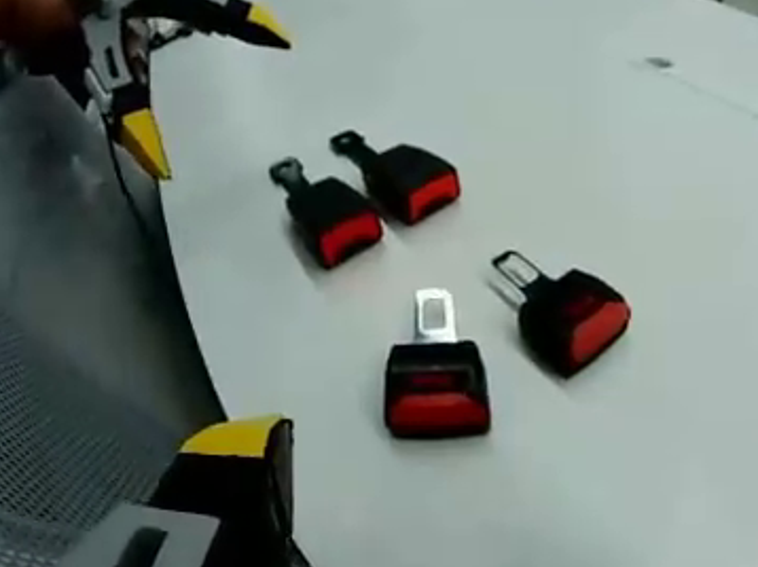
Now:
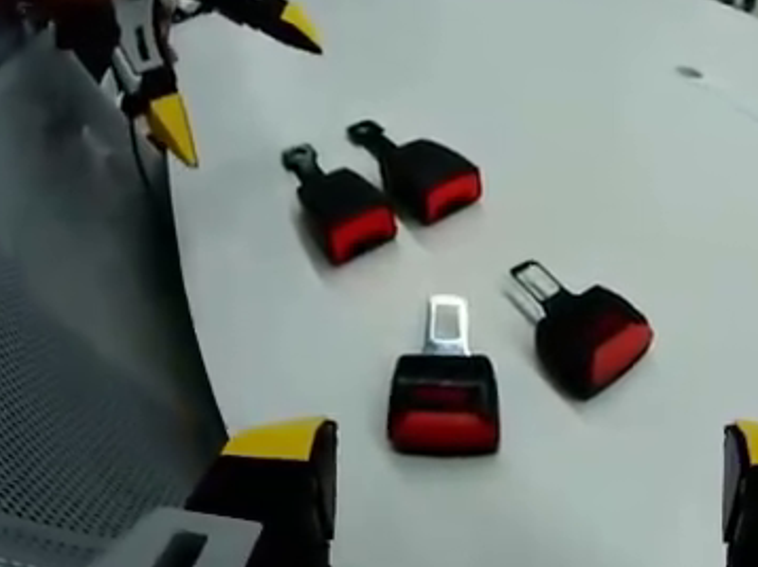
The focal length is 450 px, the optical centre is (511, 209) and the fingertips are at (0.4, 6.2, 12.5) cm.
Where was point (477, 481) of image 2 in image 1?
[470, 460]
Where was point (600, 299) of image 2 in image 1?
[577, 282]
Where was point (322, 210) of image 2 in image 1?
[311, 219]
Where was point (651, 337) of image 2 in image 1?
[628, 315]
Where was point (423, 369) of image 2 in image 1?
[414, 358]
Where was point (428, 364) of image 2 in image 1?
[418, 353]
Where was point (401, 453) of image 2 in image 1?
[397, 437]
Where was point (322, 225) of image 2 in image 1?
[312, 232]
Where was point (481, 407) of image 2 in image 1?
[470, 389]
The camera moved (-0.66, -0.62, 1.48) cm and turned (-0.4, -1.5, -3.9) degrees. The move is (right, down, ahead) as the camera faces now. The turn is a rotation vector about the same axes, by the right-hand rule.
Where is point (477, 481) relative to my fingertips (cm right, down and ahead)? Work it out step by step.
Same point in image 1: (470, 460)
Lens distortion: too large to triangulate
Estimated depth ≈ 18.0 cm
Right of the camera ≈ -1.5 cm
Down from the camera ≈ 12.5 cm
From the fingertips = (right, down, depth) - fingertips = (-1.5, 12.5, 18.0) - (0.4, 6.2, 12.5) = (-1.9, 6.3, 5.5) cm
Between the fingers? no
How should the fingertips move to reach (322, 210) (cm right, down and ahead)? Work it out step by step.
Same point in image 1: (311, 219)
Lens distortion: small
With the camera's turn undone = (311, 219) rotated by (0.4, 1.5, 3.9) degrees = (325, 203)
Shift in y = 203 - 210 = -7 px, too small to triangulate
Estimated depth ≈ 27.0 cm
Right of the camera ≈ -12.0 cm
Down from the camera ≈ 0.1 cm
From the fingertips = (right, down, depth) - fingertips = (-12.0, 0.1, 27.0) - (0.4, 6.2, 12.5) = (-12.4, -6.1, 14.5) cm
Between the fingers? no
